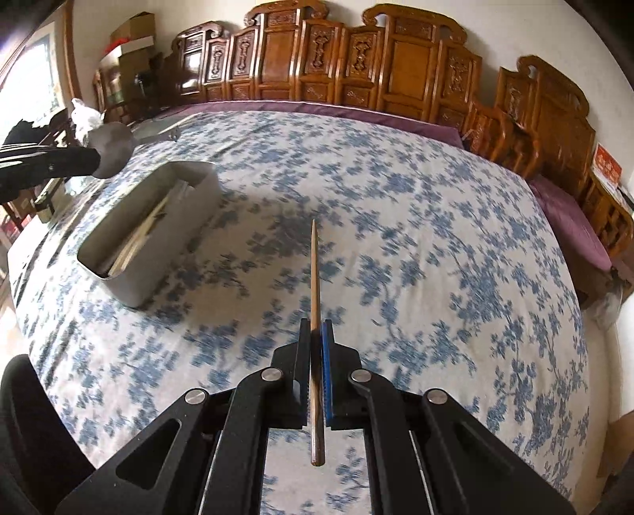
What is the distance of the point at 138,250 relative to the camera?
189 millimetres

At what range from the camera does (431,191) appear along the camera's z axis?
1.140 ft

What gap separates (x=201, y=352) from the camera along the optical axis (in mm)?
188

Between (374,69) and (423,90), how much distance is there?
0.844 feet

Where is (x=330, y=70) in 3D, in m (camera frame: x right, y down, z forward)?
(0.075, -1.000, 0.941)

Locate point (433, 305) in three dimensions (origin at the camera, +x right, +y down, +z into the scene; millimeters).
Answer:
(118, 38, 222)

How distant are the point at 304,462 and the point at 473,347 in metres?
0.182

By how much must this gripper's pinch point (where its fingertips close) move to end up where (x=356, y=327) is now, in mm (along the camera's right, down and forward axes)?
(34, 16, 79)

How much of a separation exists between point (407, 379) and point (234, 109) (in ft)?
4.364

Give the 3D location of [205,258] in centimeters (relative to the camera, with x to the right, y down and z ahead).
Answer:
(-12.3, -1.0, 25.4)

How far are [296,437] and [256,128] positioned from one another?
1.925ft

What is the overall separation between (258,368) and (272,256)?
11.9 cm

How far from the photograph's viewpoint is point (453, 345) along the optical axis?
7.63 inches

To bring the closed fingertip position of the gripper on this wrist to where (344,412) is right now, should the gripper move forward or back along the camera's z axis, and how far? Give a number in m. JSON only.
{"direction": "back", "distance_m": 0.064}

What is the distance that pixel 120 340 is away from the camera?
0.184 m

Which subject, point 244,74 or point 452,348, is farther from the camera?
point 244,74

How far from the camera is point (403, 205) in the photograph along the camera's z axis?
318 millimetres

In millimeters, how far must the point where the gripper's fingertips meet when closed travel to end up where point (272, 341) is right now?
83

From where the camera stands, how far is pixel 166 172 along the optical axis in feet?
0.999

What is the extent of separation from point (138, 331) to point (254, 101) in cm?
134.4

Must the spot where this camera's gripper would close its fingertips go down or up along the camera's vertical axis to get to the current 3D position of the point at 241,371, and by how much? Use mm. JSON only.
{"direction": "down", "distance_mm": 48}

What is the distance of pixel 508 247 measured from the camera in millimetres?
278

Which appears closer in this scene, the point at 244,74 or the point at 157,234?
the point at 157,234

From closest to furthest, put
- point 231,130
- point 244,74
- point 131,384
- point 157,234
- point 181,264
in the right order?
point 131,384 → point 157,234 → point 181,264 → point 231,130 → point 244,74

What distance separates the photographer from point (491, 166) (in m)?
0.454

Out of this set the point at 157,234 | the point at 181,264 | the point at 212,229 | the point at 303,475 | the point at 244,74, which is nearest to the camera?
the point at 303,475

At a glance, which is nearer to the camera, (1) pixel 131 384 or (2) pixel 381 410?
(2) pixel 381 410
